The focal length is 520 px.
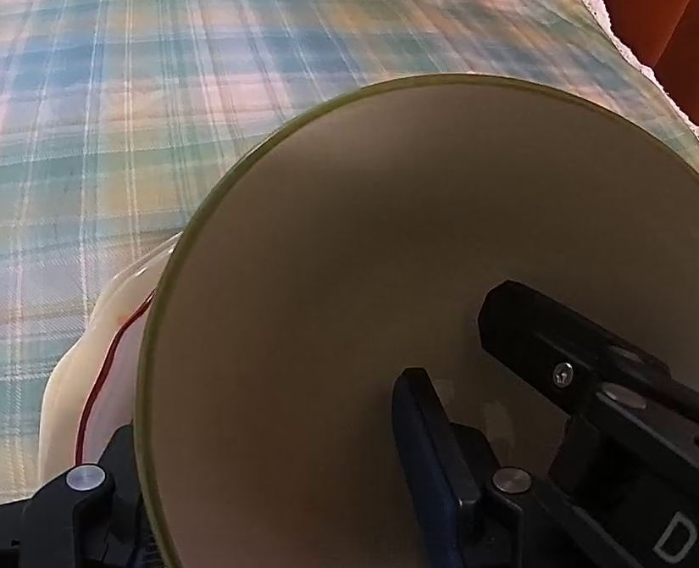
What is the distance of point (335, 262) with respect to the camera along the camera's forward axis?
117 millimetres

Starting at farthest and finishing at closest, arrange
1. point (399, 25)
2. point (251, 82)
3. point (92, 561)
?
point (399, 25), point (251, 82), point (92, 561)

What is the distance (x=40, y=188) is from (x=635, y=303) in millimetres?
257

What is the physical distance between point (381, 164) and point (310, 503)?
7.6 centimetres

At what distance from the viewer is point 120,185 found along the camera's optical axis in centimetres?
24.0

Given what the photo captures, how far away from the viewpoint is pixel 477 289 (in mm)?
136

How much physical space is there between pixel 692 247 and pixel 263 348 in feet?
0.339

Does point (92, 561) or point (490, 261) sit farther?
point (490, 261)

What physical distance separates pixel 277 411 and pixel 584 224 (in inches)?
3.43

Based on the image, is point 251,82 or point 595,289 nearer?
point 595,289

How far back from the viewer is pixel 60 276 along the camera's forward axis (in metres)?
0.204

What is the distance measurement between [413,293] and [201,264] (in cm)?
6.1

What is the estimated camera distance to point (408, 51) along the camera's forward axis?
38.1 cm

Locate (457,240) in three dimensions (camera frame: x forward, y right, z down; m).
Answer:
(0.132, 0.028, -0.011)

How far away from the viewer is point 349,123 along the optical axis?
106 mm

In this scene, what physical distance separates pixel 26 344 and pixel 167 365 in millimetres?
147

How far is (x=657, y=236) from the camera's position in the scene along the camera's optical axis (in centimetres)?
11.4

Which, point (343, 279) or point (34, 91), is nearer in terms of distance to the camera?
point (343, 279)

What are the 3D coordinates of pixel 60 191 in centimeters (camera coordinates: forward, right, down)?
(22.9, -14.3, -4.4)

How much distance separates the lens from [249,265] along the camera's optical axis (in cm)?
9.7

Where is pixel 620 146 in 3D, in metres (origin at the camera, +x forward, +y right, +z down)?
(0.112, 0.067, -0.032)

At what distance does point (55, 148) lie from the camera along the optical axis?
243 mm

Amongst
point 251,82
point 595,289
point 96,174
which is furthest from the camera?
point 251,82
